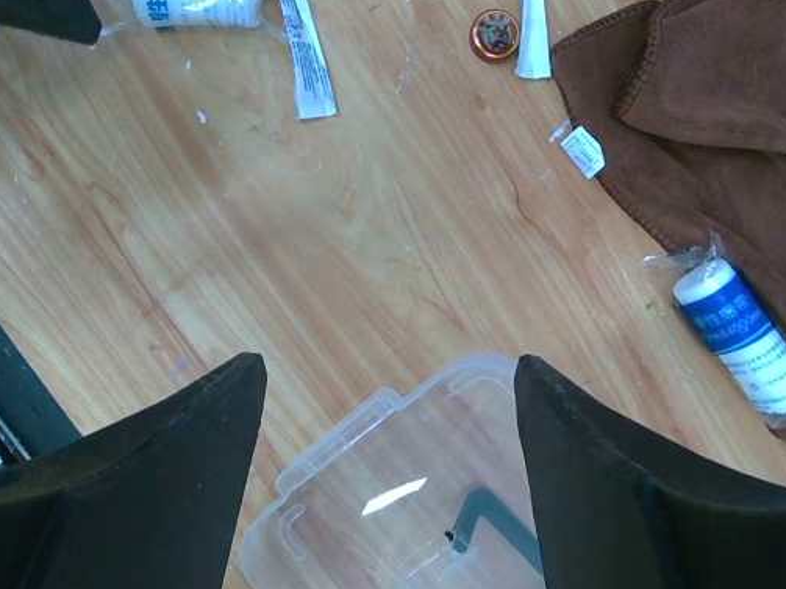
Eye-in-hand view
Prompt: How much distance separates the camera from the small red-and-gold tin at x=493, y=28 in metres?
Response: 0.308 meters.

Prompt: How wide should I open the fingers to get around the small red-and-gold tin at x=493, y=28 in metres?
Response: 0.026 meters.

